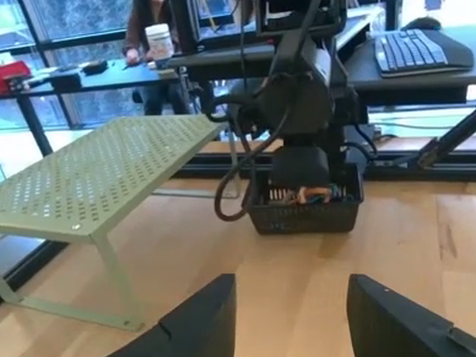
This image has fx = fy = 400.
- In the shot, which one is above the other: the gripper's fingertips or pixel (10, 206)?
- In the shot, pixel (10, 206) is above the gripper's fingertips.
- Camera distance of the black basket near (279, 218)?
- Depth: 0.520 m.
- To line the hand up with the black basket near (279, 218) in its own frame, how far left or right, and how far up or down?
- Move the gripper 0.021 m right and 0.117 m down.
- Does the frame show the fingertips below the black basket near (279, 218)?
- Yes.
